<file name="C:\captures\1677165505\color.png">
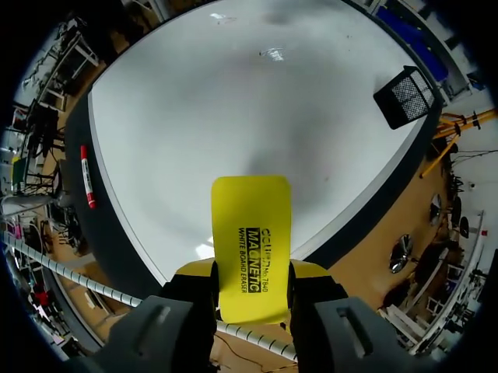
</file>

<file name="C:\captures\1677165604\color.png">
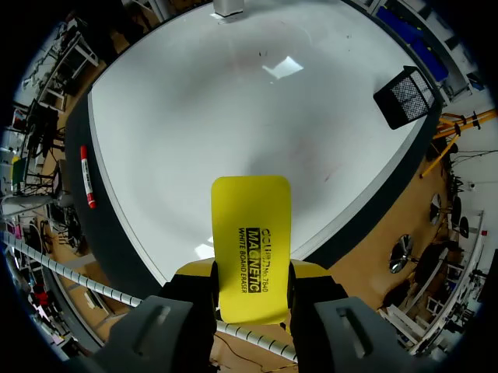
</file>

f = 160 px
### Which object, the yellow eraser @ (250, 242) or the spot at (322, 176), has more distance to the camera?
spot at (322, 176)

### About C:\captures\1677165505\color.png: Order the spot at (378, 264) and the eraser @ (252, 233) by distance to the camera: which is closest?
eraser @ (252, 233)

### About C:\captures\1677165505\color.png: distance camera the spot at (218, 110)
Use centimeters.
20

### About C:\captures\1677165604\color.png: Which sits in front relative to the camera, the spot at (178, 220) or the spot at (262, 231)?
spot at (262, 231)

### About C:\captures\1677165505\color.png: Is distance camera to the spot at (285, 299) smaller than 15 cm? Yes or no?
Yes

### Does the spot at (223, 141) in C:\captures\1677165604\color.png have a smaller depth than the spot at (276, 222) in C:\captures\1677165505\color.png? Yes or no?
No

